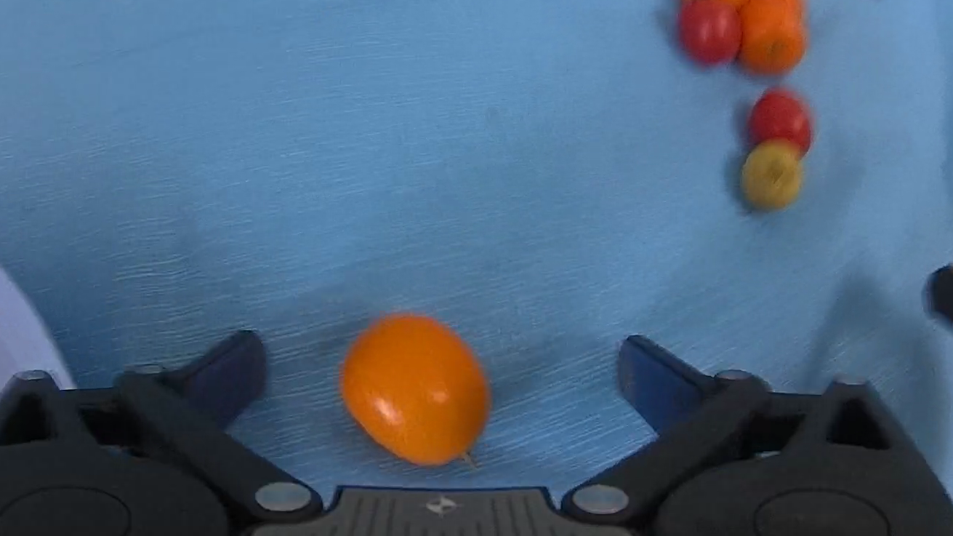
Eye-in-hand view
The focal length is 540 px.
What does the orange located at (414, 384) measure across, in cm? Just the number.
Answer:
3.8
Figure out whether the red tomato located at (709, 30) or the orange located at (414, 384) is nearer the camera.
Answer:
orange
